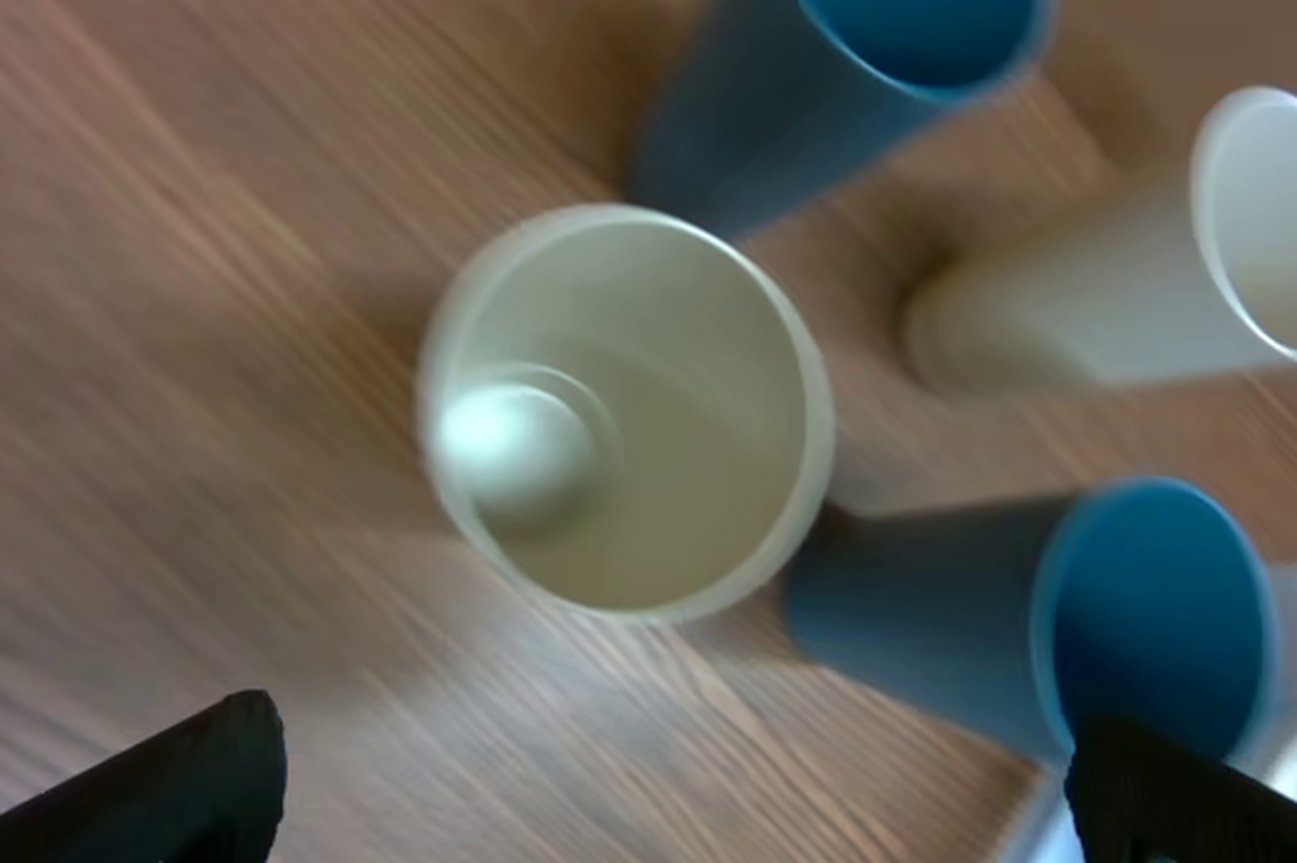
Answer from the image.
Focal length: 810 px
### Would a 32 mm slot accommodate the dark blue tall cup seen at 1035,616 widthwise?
no

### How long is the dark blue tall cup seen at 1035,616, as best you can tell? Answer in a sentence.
The object referred to as the dark blue tall cup seen at 1035,616 is roughly 174 mm long.

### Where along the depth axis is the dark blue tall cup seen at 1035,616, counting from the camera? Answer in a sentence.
The camera sees the dark blue tall cup seen at 1035,616 at a depth of 212 mm.

